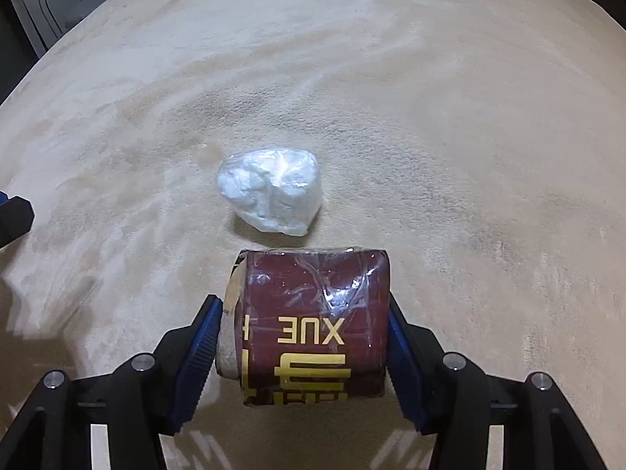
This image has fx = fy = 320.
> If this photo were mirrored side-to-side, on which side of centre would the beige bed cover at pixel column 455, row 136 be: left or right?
left
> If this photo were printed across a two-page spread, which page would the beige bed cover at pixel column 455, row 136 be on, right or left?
right
